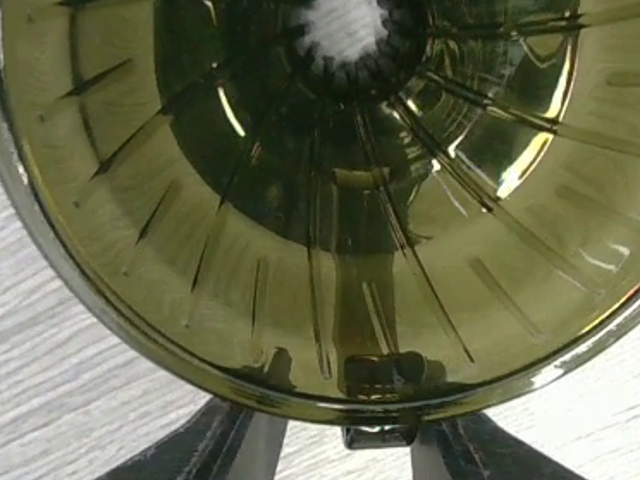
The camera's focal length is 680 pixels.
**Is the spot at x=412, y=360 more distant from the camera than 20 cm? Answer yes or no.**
No.

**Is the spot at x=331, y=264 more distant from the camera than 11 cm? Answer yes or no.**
Yes.

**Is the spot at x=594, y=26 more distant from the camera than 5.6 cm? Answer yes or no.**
Yes.

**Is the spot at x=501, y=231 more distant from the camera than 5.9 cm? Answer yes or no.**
Yes.

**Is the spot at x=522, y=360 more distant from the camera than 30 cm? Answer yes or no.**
No.

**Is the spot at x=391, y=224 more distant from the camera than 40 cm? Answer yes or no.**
No.

